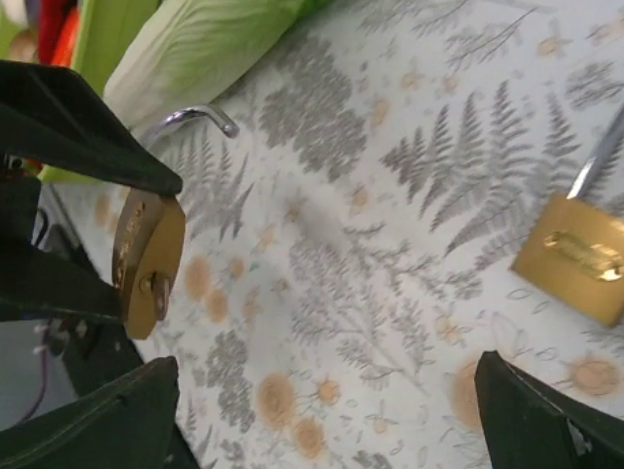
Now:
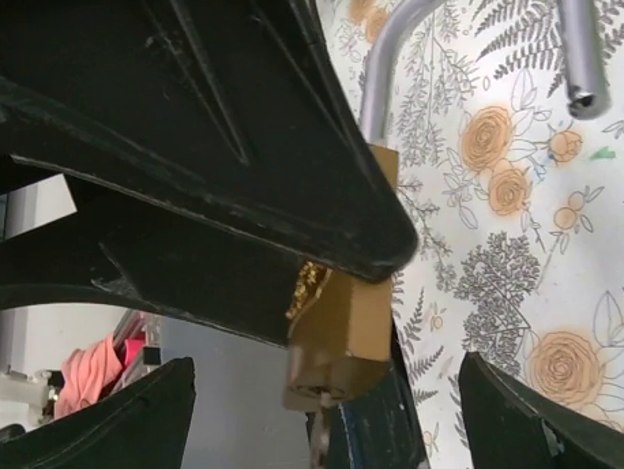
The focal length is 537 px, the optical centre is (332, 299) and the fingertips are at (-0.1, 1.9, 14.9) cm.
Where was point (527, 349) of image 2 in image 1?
[254, 399]
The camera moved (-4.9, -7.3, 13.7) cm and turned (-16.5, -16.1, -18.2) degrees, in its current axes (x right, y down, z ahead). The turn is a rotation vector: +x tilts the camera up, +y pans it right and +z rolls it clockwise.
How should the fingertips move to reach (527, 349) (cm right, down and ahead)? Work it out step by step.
Same point in image 1: (254, 399)
Lens distortion: small
Corrected for the turn = (254, 399) rotated by (16.5, 16.1, 18.2) degrees = (402, 239)
Parallax in x = 402 − 527 = -125 px
Pixels from centre = 402 − 332 = 70 px
Depth = (focal length × move right − pixels from centre × move ahead) ÷ parallax = (537 × (-4.9) − 70 × 13.7) ÷ (-125) = (-2631.3 − 959) ÷ (-125) = -3590.3 ÷ (-125) = 28.7 cm
Right of the camera = (x − centre x) × depth ÷ focal length = (527 − 332) × 28.7 ÷ 537 = 10.4 cm
Down from the camera = (y − centre y) × depth ÷ focal length = (349 − 299) × 28.7 ÷ 537 = 2.7 cm
Offset = (right, down, depth) − fingertips = (10.4, 2.7, 28.7) − (-0.1, 1.9, 14.9) = (10.5, 0.8, 13.8) cm
Between the fingers? no
